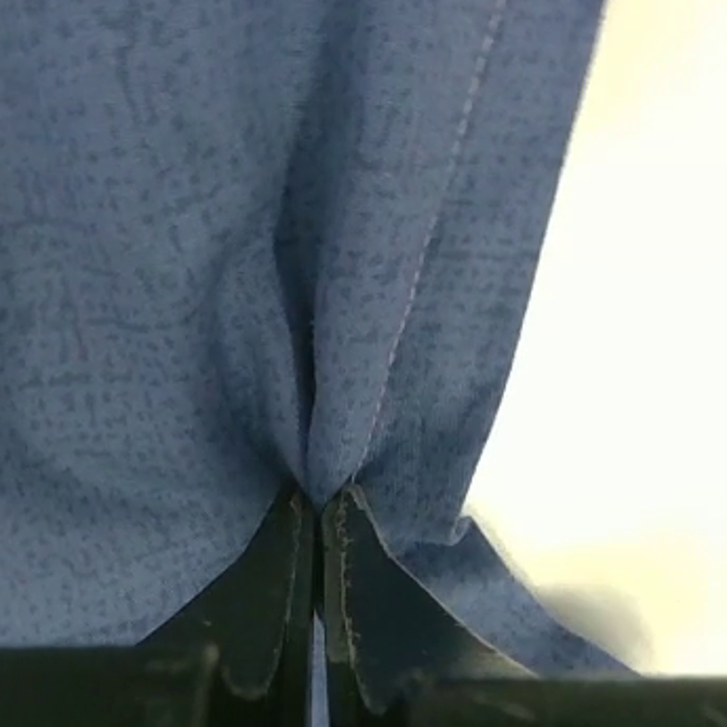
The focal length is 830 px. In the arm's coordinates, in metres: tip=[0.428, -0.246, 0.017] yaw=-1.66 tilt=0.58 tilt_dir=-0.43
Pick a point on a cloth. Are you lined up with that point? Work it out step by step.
Cloth: at (66, 222)
Spot straight below the gripper: (319, 507)
Error right in the picture ≈ -0.038 m
Error up in the picture ≈ 0.053 m
Picture right, in the arm's axes = (cos(yaw), sin(yaw)) = (cos(-1.66), sin(-1.66)) = (-0.089, -0.996)
Picture up, in the arm's axes = (-sin(yaw), cos(yaw)) = (0.996, -0.089)
Move = error right * picture right + error up * picture up = -0.038 * (-0.089, -0.996) + 0.053 * (0.996, -0.089) = (0.056, 0.033) m
Target = tip + move = (0.428, -0.246) + (0.056, 0.033) = (0.484, -0.213) m
Distance to move = sqrt(0.056^2 + 0.033^2) = 0.065 m
Lined up (within 0.02 m)? 0.065 >= 0.02, so no
